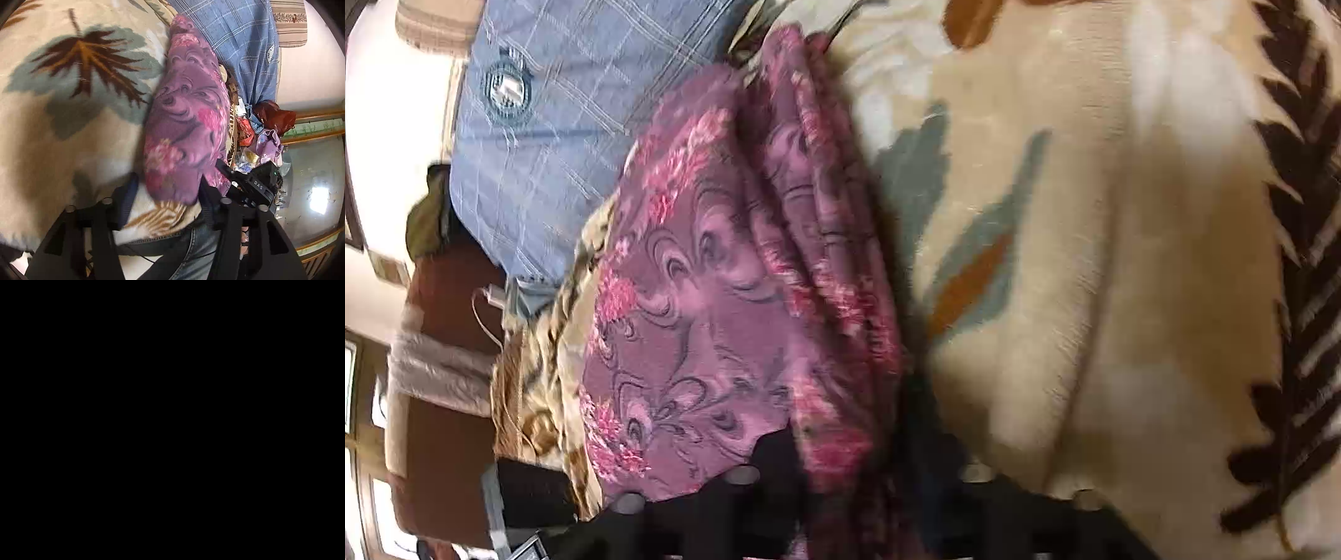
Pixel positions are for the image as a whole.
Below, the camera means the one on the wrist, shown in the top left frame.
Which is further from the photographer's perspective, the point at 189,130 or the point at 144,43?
the point at 144,43

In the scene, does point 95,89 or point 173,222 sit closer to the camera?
point 95,89

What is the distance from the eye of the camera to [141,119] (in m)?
0.128

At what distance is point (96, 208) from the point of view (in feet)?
0.227

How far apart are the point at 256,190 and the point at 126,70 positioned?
25.9cm

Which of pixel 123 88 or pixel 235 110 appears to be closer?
pixel 123 88

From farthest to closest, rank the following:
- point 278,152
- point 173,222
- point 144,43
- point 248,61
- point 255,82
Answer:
point 278,152 > point 255,82 > point 248,61 > point 173,222 > point 144,43

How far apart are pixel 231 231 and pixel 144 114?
0.123 m

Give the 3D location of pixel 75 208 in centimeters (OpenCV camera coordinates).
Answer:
(-6.5, 4.8, 7.0)

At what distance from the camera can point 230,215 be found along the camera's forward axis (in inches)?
2.50

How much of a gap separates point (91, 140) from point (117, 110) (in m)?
0.035

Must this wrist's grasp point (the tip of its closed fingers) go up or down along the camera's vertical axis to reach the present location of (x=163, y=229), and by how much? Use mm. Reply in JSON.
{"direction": "down", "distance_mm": 102}

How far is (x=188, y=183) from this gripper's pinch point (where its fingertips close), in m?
0.035

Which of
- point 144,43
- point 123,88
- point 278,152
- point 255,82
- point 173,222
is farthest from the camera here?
point 278,152

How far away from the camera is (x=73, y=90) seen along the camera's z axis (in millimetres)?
73

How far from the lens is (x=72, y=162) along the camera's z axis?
0.244 feet

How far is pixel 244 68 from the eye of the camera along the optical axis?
1.521ft

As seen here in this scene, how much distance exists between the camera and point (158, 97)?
0.125 meters

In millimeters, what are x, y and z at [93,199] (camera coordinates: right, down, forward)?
(-57, 45, 86)

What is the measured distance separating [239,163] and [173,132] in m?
0.635

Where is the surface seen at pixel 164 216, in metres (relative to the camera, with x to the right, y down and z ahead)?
(-0.002, 0.109, 0.170)

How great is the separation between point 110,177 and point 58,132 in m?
0.055

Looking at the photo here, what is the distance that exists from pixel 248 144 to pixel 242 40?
1.754 feet

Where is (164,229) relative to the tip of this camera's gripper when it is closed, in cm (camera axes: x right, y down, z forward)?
(-0.2, 10.2, 4.4)

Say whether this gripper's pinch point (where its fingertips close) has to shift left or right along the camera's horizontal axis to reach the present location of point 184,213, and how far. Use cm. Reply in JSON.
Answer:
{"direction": "right", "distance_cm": 3.5}

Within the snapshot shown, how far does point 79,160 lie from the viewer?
78mm

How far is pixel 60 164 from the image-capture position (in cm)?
6.6
